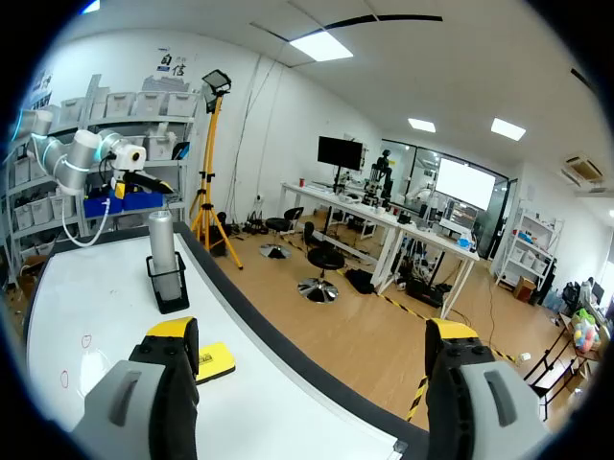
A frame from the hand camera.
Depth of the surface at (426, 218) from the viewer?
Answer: 66.6 inches.
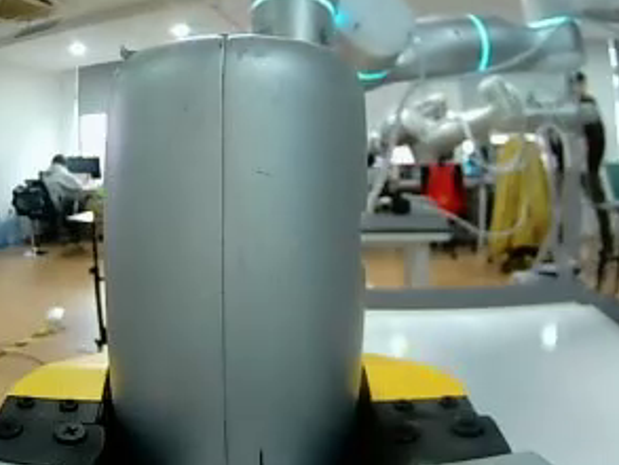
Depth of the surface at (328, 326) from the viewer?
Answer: 3.2 inches.
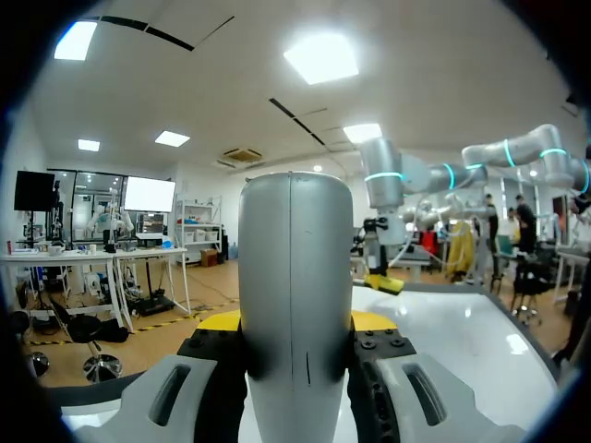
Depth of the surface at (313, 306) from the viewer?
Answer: 2.8 inches.
